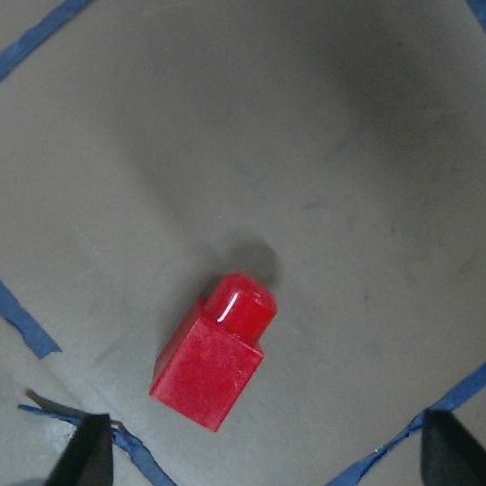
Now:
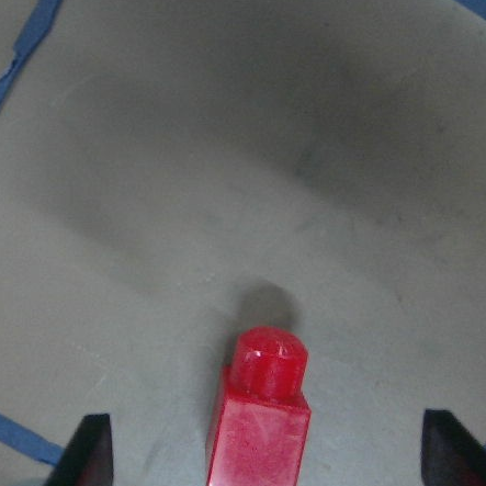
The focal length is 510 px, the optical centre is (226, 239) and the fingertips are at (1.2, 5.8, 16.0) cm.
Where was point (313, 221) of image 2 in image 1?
[321, 204]
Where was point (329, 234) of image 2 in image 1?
[330, 220]
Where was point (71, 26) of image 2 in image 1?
out of view
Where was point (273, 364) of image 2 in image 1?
[248, 306]
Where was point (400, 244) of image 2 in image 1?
[385, 252]
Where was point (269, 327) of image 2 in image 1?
[251, 278]
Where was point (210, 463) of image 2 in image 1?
[162, 370]
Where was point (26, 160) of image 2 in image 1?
[101, 52]
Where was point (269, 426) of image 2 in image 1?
[225, 356]
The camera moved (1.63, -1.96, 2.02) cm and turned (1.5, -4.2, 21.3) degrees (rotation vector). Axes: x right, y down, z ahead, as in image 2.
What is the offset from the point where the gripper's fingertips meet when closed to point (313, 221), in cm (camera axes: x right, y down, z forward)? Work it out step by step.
Match in image 1: (321, 204)
Lens distortion: small
With the camera's turn undone = (321, 204) rotated by (-1.5, 4.2, -21.3) degrees = (342, 177)
Parallax in y = 177 − 221 = -44 px
Pixels from centre = 177 − 239 = -62 px
Depth = (focal length × move down − pixels from centre × move ahead) / parallax = (510 × (-1.96) − (-62) × 2.02) / (-44) = (-999.6 − (-125.24)) / (-44) = -874.36 / (-44) = 19.9 cm
Right of the camera = (x − centre x) × depth / focal length = (313 − 226) × 19.9 / 510 = 3.4 cm
Down from the camera = (y − centre y) × depth / focal length = (221 − 239) × 19.9 / 510 = -0.7 cm
From the fingertips = (right, down, depth) − fingertips = (3.4, -0.7, 19.9) − (1.2, 5.8, 16.0) = (2.2, -6.5, 3.9) cm
Would closing now pinch that exact spot? no
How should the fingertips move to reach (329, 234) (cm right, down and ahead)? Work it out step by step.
Match in image 1: (330, 220)
Lens distortion: small
With the camera's turn undone = (330, 220) rotated by (-1.5, 4.2, -21.3) degrees = (357, 189)
Parallax in y = 189 − 234 = -45 px
Pixels from centre = 189 − 239 = -50 px
Depth = (focal length × move down − pixels from centre × move ahead) / parallax = (510 × (-1.96) − (-50) × 2.02) / (-45) = (-999.6 − (-101)) / (-45) = -898.6 / (-45) = 20.0 cm
Right of the camera = (x − centre x) × depth / focal length = (329 − 226) × 20.0 / 510 = 4.0 cm
Down from the camera = (y − centre y) × depth / focal length = (234 − 239) × 20.0 / 510 = -0.2 cm
From the fingertips = (right, down, depth) − fingertips = (4.0, -0.2, 20.0) − (1.2, 5.8, 16.0) = (2.8, -6.0, 4.0) cm
Would closing now pinch that exact spot? no
